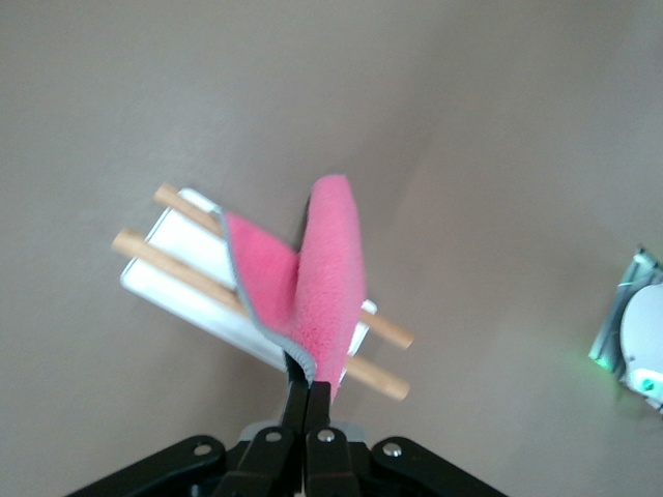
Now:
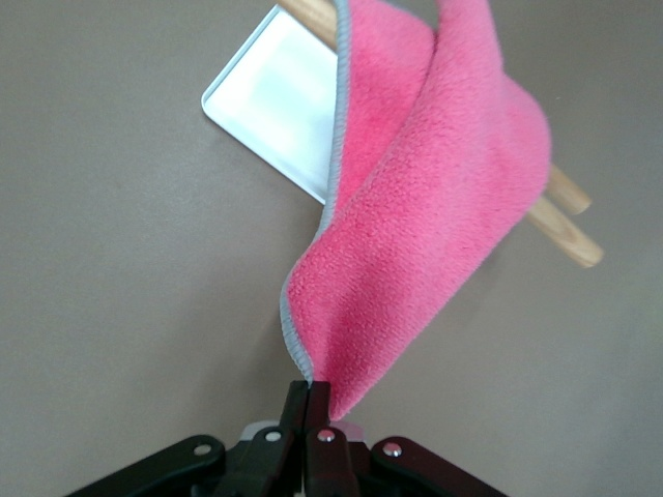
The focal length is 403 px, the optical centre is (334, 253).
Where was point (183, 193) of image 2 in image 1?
[113, 347]
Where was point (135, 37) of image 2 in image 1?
[65, 233]
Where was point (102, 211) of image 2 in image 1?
[47, 372]
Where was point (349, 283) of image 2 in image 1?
hidden
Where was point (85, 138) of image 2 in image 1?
[29, 317]
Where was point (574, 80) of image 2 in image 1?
[428, 208]
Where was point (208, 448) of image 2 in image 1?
on the gripper
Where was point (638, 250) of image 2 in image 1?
[491, 332]
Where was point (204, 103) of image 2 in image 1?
[123, 278]
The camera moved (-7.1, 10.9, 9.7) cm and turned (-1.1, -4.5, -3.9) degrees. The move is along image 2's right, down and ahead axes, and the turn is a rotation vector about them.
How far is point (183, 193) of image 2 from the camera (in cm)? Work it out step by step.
Match in image 1: (113, 347)
Lens distortion: small
Without the rotation = (113, 347) rotated by (1.1, 4.5, 3.9) degrees = (148, 322)
Disparity in y = 322 - 193 = 129 px
Pixels from centre = 322 - 253 = 69 px
Depth = (focal length * move down - pixels from centre * move ahead) / disparity = (403 * 10.9 - 69 * 9.7) / 129 = (4392.7 - 669.3) / 129 = 3723.4 / 129 = 28.9 cm
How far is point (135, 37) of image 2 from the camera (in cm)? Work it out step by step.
Match in image 1: (65, 233)
Lens distortion: small
Without the rotation = (65, 233) rotated by (1.1, 4.5, 3.9) degrees = (110, 210)
Disparity in y = 210 - 37 = 173 px
Pixels from centre = 210 - 253 = -43 px
Depth = (focal length * move down - pixels from centre * move ahead) / disparity = (403 * 10.9 - (-43) * 9.7) / 173 = (4392.7 - (-417.1)) / 173 = 4809.8 / 173 = 27.8 cm
